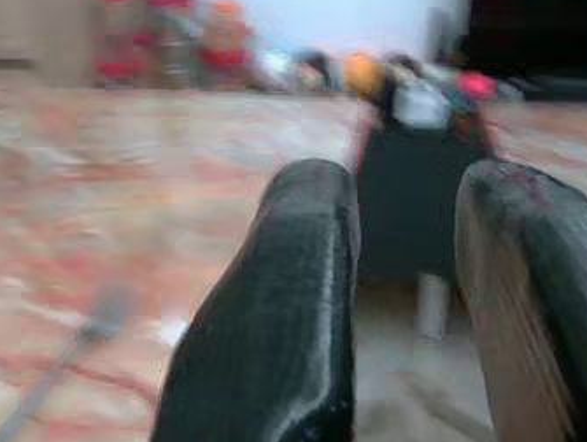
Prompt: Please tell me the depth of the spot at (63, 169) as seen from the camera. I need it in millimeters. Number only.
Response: 711

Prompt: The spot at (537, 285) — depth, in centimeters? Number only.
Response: 6.7

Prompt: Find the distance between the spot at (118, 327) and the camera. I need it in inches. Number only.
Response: 16.1

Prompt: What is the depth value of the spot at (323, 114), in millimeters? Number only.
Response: 948

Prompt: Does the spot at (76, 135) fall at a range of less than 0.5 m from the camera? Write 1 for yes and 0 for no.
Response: 0

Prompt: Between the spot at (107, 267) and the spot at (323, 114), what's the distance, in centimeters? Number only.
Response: 52.2

